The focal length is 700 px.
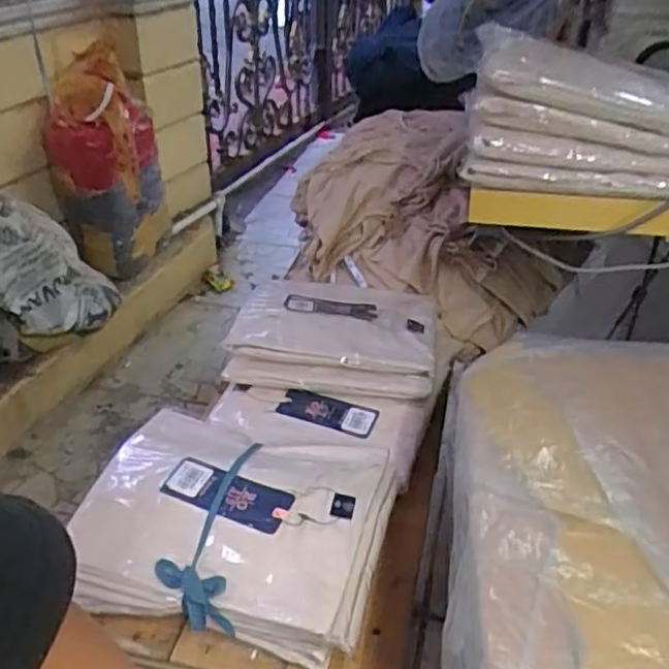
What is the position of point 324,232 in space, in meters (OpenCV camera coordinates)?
(-0.015, -0.155, 1.068)

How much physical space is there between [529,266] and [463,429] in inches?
20.51

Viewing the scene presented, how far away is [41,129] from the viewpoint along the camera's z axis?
1.551 meters

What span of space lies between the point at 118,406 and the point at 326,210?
761 mm

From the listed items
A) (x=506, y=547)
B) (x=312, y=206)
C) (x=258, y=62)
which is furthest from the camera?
(x=258, y=62)

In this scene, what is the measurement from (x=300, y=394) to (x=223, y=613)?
0.318m

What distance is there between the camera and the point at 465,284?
0.999m

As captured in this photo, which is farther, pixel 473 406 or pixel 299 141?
pixel 299 141

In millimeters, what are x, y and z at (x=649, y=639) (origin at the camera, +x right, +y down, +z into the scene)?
(173, 168, 385)

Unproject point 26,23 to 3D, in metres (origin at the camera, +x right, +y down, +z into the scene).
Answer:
(-0.600, -0.606, 1.364)

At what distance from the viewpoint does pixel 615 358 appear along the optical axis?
0.637m

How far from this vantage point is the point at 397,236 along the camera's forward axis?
40.46 inches

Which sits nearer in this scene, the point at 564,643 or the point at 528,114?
the point at 564,643

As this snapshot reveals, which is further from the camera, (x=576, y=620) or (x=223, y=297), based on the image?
(x=223, y=297)

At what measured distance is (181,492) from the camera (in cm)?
63.9

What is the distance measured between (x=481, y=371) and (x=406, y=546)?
0.206 meters

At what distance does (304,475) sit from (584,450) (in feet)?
0.853

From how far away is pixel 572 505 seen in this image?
47.2 centimetres

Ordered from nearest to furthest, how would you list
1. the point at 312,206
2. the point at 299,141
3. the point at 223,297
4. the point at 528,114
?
the point at 528,114, the point at 312,206, the point at 223,297, the point at 299,141

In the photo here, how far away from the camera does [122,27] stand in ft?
5.300

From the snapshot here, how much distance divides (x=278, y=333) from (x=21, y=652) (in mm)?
641

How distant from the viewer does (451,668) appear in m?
0.398

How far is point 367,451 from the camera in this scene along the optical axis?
70.0 centimetres
